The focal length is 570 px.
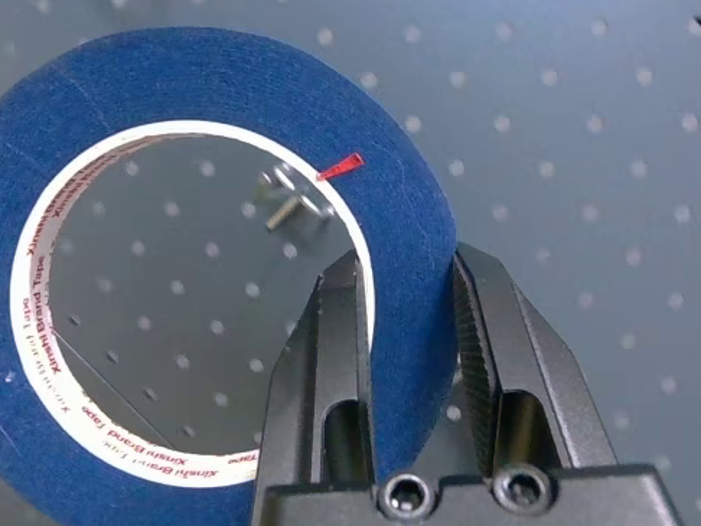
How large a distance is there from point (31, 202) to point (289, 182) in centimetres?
15.4

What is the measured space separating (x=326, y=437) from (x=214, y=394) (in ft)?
0.785

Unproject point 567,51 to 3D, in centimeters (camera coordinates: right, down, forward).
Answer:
(9.5, -9.3, 23.9)

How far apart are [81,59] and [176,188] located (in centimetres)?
16.9

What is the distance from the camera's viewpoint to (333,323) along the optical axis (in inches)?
3.91

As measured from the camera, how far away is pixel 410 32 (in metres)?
0.246

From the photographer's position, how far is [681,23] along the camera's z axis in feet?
0.755

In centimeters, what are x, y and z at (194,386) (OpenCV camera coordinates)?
(-8.3, 6.6, 31.0)

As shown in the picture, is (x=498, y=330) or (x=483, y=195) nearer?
(x=498, y=330)

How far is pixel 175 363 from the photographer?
308 millimetres

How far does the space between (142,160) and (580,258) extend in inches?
8.50

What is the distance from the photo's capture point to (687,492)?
0.282m

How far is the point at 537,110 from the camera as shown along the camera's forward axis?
0.809 feet

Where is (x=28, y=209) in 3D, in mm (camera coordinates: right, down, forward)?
(-68, -11, 122)

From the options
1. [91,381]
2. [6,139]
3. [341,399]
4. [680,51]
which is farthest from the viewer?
[91,381]

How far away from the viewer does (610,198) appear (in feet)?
0.826

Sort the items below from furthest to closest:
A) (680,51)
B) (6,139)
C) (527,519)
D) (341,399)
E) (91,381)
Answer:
(91,381)
(680,51)
(6,139)
(341,399)
(527,519)

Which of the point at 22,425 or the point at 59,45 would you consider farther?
the point at 59,45

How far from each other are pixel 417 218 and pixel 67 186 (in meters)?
0.075

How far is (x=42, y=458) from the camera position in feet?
0.426

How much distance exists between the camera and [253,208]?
276mm

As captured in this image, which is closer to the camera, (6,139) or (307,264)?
(6,139)

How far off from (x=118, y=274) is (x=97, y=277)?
0.012 metres
